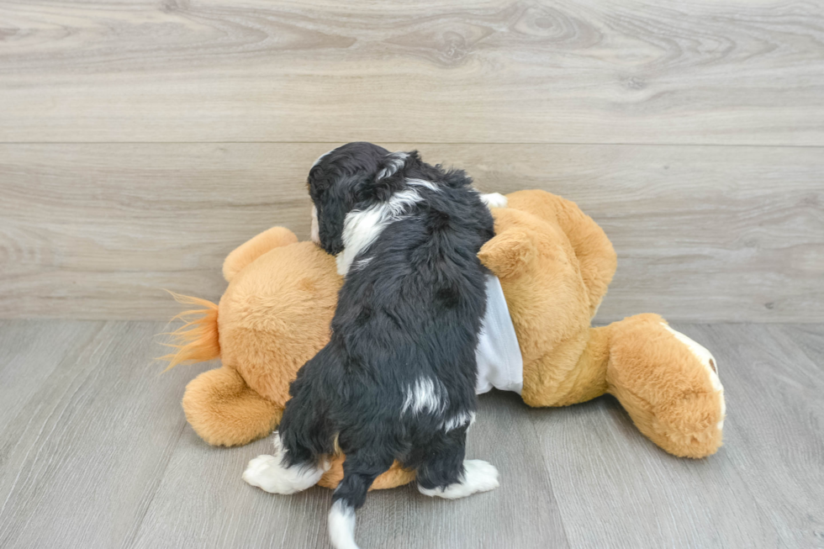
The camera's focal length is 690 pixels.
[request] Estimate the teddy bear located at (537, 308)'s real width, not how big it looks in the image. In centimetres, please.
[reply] 25.6 cm
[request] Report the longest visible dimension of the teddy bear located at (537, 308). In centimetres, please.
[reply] 45.0 cm
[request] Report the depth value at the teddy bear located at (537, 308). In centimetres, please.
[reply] 56.2 cm
